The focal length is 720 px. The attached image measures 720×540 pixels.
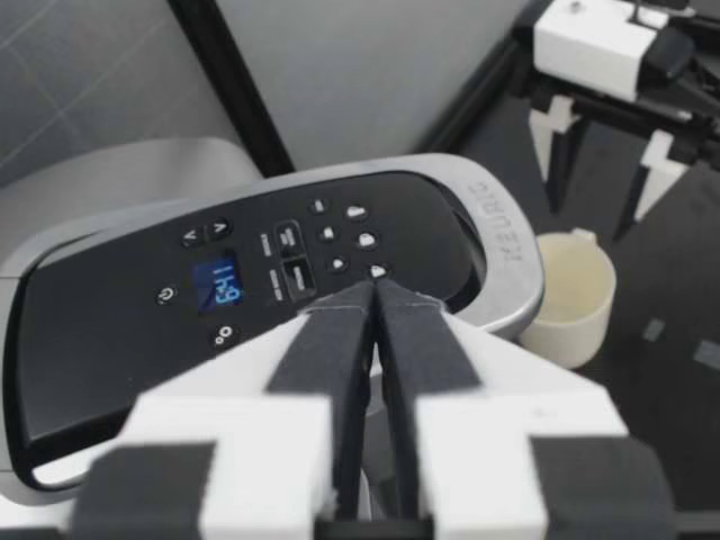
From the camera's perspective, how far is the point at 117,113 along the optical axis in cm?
41.8

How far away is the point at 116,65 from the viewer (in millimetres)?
402

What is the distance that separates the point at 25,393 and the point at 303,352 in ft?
0.698

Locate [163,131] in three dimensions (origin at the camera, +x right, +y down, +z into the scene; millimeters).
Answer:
(-137, -85, 449)

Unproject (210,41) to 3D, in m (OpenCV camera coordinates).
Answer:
(-0.103, -0.136, 0.432)

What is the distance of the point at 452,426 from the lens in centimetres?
6.3

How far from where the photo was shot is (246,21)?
45.4 cm

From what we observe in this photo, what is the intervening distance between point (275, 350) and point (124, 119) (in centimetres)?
38.0

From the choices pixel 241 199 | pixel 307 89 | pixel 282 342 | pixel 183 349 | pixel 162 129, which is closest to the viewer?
pixel 282 342

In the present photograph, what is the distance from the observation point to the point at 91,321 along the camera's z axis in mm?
269

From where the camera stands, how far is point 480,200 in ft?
0.954

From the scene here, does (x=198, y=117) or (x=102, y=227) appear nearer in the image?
(x=102, y=227)

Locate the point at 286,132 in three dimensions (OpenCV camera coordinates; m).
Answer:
(-0.071, -0.100, 0.535)

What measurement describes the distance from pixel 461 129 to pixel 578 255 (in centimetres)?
23.2

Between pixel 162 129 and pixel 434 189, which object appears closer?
pixel 434 189

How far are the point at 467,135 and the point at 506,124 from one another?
0.039 metres

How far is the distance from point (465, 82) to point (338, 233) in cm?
47.1

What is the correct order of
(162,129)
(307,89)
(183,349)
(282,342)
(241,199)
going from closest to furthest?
1. (282,342)
2. (183,349)
3. (241,199)
4. (162,129)
5. (307,89)

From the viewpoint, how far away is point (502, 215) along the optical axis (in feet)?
0.936

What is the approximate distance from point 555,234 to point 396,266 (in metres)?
0.271

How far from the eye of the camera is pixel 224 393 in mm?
69

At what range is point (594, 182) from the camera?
2.033ft

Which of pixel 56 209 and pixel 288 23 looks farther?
pixel 288 23
